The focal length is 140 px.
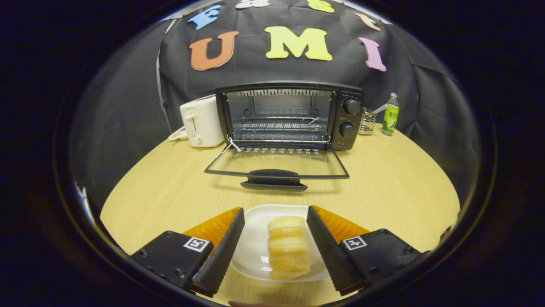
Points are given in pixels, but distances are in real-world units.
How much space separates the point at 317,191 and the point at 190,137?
380 millimetres

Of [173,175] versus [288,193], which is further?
[173,175]

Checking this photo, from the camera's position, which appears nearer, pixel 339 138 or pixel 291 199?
pixel 291 199

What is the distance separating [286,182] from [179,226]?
20.2 cm

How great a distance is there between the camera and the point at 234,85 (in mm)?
247

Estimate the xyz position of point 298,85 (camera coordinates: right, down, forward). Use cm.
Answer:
(4.5, -16.5, 23.8)

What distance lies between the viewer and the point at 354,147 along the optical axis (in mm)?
355

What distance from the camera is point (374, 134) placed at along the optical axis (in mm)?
437

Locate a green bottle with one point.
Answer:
(391, 115)

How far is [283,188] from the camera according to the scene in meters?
0.218

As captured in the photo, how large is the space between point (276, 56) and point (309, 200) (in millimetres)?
717

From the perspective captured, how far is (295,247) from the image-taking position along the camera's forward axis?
0.120 metres

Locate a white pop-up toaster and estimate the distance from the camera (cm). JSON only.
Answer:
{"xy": [201, 121], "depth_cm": 32.6}

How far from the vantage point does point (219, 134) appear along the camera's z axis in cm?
36.8

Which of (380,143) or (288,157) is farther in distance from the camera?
(380,143)

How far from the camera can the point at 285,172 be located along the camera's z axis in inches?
8.98

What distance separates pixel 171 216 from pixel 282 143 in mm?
310

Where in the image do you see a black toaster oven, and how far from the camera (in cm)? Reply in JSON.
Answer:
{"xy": [289, 115], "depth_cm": 46.6}

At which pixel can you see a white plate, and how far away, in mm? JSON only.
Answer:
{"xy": [255, 251], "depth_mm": 139}

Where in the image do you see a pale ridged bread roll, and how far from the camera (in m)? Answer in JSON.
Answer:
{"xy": [289, 247], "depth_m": 0.121}

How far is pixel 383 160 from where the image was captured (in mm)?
292

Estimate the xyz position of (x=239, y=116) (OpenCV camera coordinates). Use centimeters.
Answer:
(-10.2, -14.0, 37.4)

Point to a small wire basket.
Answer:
[367, 121]
